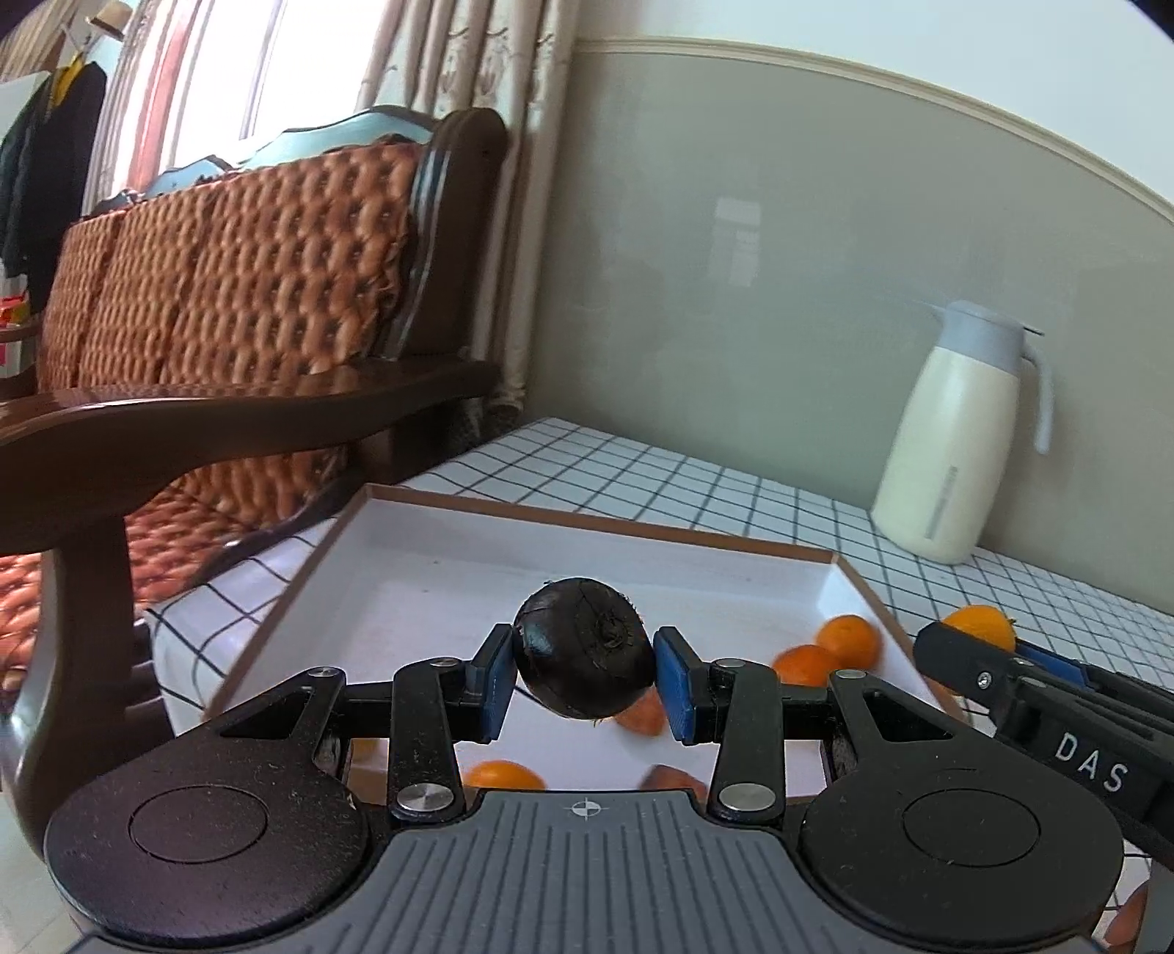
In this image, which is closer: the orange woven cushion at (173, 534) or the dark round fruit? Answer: dark round fruit
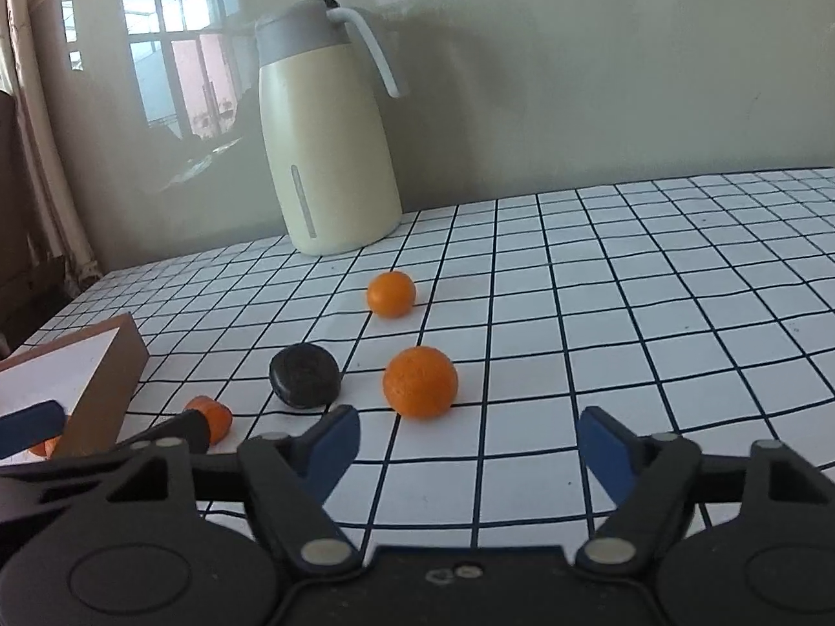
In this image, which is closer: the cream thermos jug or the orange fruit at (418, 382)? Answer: orange fruit
